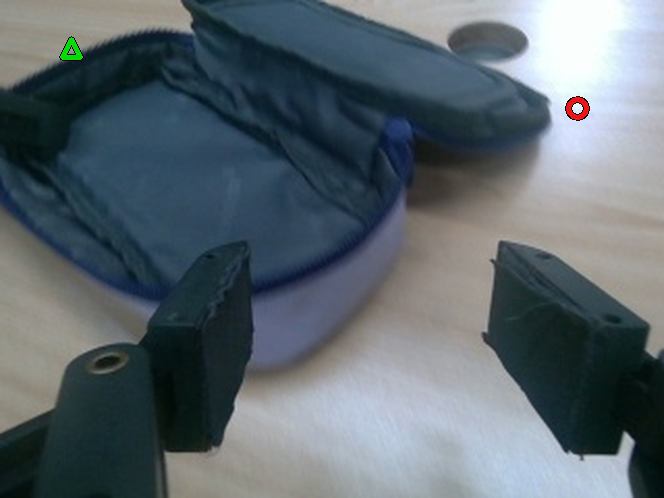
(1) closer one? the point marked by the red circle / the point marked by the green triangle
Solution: the point marked by the red circle
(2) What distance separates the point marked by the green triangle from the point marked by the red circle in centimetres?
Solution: 35 centimetres
